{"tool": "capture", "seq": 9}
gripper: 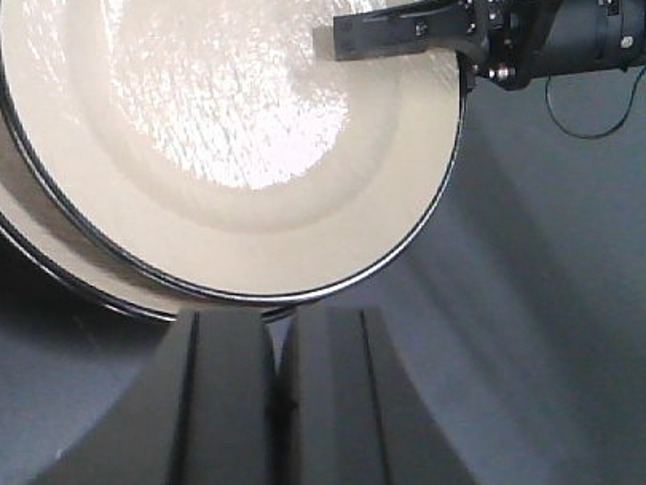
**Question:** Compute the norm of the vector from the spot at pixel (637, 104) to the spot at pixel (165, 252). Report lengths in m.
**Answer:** Around 0.503 metres.

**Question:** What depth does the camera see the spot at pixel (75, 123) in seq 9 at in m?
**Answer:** Around 0.297 metres.

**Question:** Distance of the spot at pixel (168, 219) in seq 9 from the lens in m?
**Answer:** Around 0.311 metres.

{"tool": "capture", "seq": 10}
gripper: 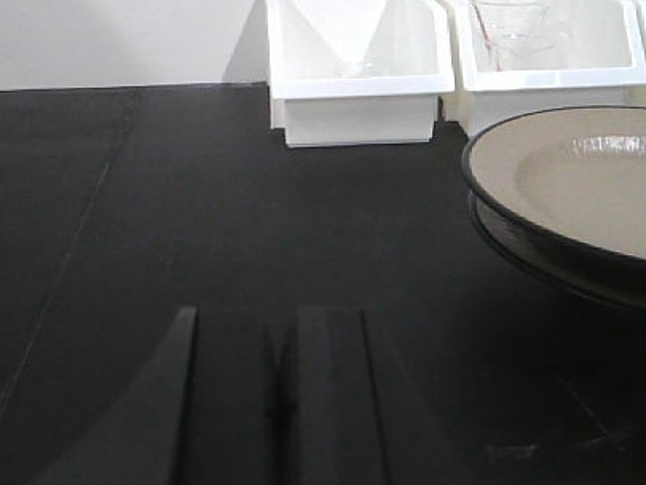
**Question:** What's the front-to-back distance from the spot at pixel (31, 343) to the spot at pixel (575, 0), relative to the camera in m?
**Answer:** Around 0.334 metres.

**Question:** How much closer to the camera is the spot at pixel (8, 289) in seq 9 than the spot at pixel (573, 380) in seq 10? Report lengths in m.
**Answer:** 0.078 metres.

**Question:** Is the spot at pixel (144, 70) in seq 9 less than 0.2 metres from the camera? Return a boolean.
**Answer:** False

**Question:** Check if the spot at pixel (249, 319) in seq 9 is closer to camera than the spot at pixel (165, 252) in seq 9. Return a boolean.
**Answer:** True

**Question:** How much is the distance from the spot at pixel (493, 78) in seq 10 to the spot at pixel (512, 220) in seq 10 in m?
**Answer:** Around 0.278 metres.

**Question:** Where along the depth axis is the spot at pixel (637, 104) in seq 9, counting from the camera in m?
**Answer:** Around 0.669 metres.

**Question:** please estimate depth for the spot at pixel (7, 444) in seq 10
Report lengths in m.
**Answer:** Around 0.375 metres.

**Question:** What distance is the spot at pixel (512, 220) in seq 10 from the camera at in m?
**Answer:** Around 0.418 metres.

